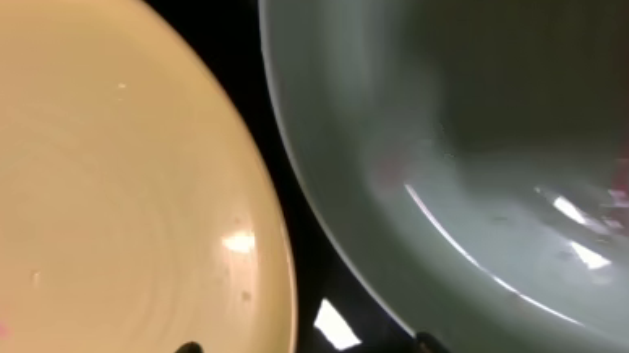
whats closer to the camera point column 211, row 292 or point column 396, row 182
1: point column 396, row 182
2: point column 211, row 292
1
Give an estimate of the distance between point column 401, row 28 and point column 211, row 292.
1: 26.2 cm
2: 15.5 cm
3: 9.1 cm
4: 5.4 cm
3
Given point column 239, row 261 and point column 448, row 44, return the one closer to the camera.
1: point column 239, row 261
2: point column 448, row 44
2
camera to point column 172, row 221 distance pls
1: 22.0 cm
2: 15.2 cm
2
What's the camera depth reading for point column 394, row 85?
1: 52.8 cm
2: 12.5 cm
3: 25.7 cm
2
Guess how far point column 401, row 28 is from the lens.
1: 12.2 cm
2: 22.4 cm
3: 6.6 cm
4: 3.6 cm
1
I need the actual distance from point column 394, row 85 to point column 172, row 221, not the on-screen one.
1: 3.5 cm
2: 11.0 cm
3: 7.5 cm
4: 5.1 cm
3
